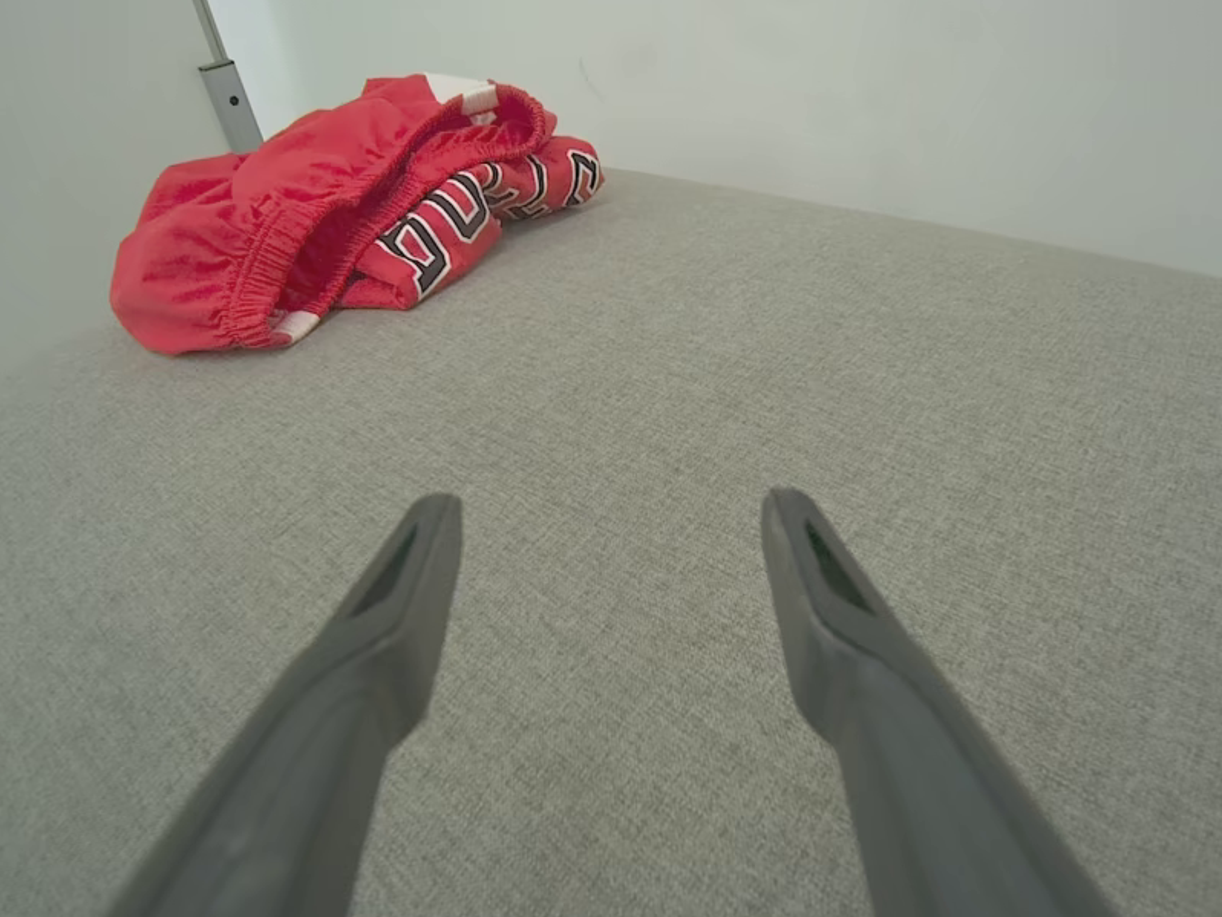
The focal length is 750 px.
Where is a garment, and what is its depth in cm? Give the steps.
Pixel: (293, 231)
Edges: (115, 313), (553, 123)
Span in the image = sqrt((553 - 115)^2 + (313 - 123)^2) = 477 px
Real span: about 23.0 cm
Depth = focal length * real span / span in the image = 750 * 23.0 / 477 = 36.2 cm
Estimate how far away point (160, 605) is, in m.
0.228
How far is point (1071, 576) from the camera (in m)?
0.176
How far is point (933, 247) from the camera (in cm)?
32.6
